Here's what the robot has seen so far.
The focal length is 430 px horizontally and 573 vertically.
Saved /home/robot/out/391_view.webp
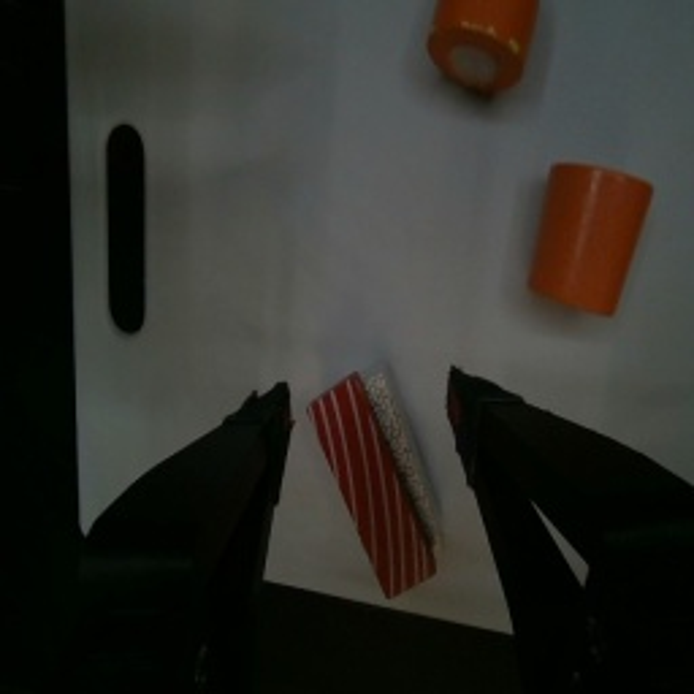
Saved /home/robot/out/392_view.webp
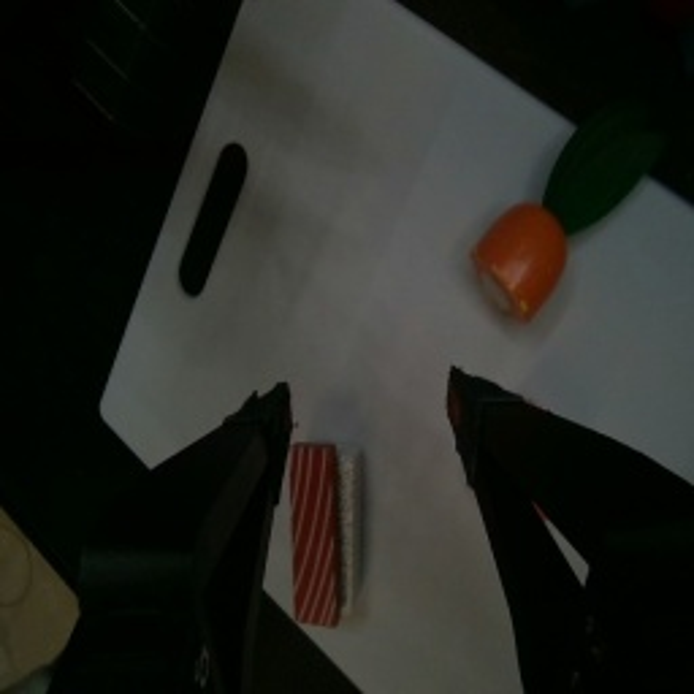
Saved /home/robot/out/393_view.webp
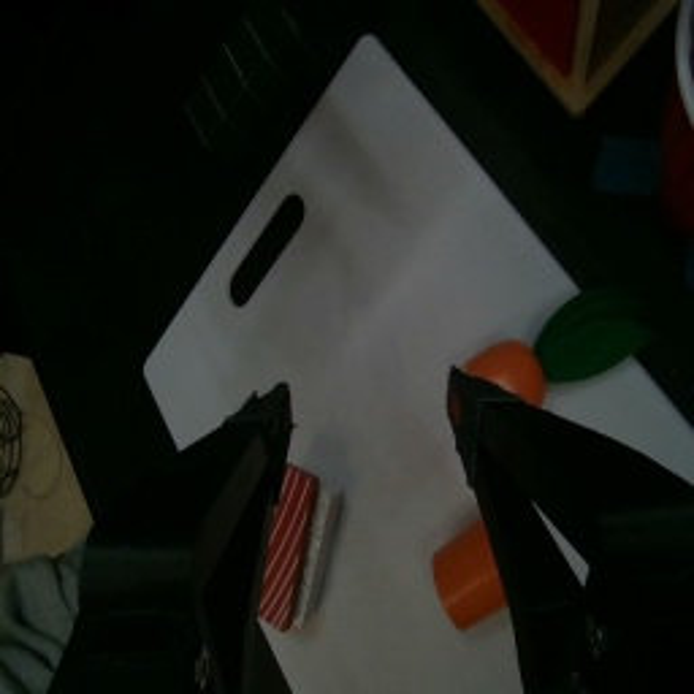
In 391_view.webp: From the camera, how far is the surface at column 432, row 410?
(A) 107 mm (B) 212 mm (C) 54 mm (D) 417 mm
(B) 212 mm
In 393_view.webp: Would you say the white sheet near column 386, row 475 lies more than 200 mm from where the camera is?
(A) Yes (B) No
(A) Yes
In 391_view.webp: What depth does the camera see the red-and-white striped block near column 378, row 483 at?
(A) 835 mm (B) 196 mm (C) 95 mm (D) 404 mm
(B) 196 mm
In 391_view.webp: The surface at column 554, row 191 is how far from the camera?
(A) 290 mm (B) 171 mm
(B) 171 mm
